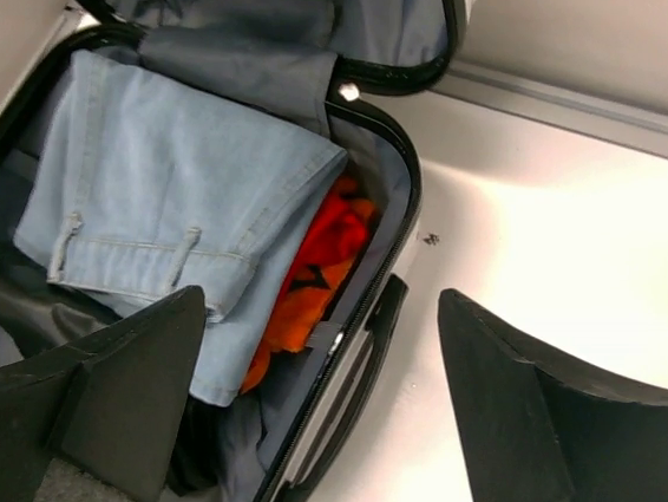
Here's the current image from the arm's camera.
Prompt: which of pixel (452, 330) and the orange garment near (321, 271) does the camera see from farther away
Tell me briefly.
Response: I think the orange garment near (321, 271).

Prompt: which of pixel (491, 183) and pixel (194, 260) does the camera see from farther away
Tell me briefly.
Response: I think pixel (491, 183).

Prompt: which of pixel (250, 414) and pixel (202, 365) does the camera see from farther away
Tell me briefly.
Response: I think pixel (250, 414).

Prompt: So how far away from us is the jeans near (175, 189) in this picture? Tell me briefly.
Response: Close to 36.9cm.

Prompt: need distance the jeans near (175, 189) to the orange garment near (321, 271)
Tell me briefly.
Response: approx 13.4cm

